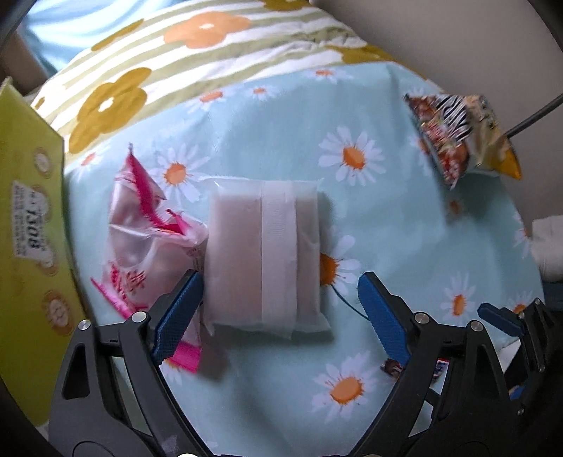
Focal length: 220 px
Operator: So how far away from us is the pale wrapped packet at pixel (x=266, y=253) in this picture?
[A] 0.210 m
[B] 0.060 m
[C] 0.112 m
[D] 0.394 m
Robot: C
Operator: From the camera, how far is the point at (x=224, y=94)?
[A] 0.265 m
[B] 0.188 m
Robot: B
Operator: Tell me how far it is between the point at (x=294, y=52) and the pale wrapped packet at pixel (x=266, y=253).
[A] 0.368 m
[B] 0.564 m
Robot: B
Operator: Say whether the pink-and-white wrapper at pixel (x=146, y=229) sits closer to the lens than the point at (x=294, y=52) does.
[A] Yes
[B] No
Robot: A
